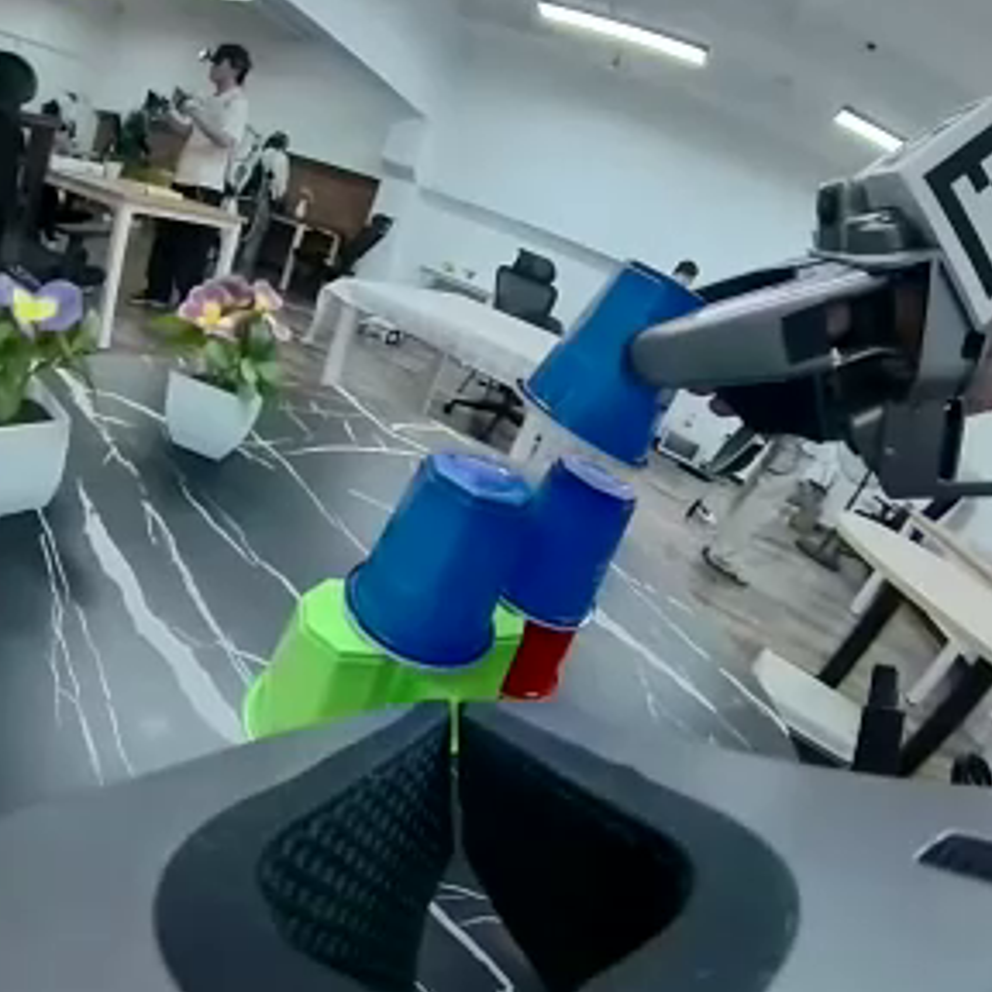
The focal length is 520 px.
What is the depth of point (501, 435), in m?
3.333
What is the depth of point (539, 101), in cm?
413.9
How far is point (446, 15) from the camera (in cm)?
381.4
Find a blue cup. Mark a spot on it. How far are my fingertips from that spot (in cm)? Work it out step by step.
Where the fingertips would meet: at (483, 691), depth ≈ 11.0 cm
Blue cup: at (428, 587), depth ≈ 20.6 cm
Ahead = object depth - fingertip depth = 20.6 - 11.0 = 9.6 cm
Right of the fingertips ≈ -1.5 cm
Down from the fingertips ≈ 0.1 cm
Total distance = √(ahead² + right² + down²) = √(9.6² + (-1.5)² + 0.1²) = 9.7 cm
